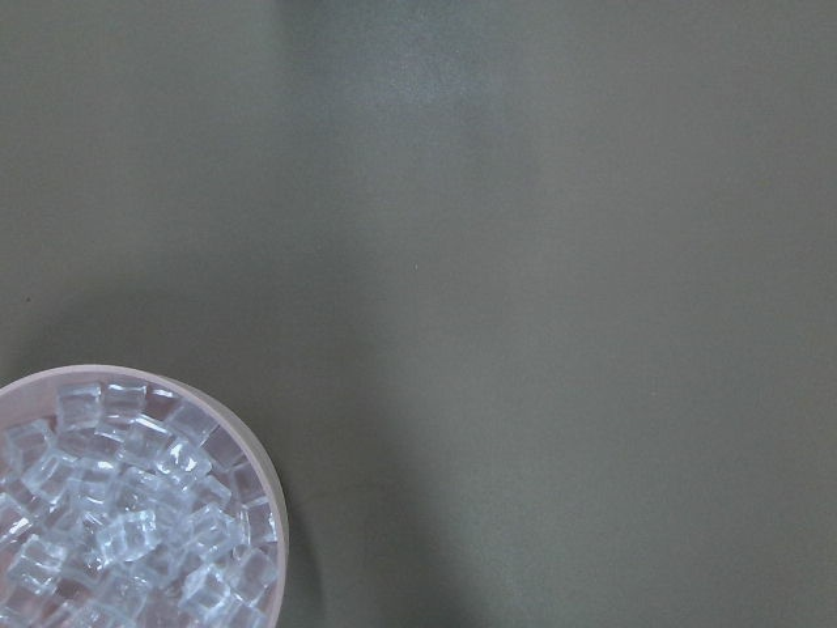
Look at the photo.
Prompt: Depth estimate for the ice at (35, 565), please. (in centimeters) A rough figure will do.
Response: 35

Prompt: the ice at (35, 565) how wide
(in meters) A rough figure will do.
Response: 0.03

